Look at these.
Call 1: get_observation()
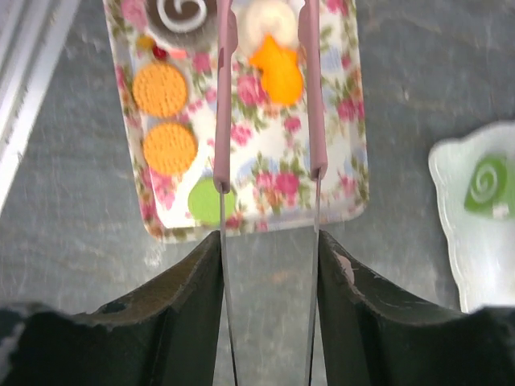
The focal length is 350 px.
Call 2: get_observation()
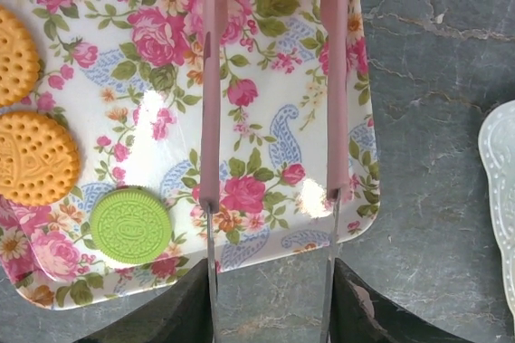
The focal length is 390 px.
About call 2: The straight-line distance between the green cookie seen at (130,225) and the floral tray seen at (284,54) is 12 cm.
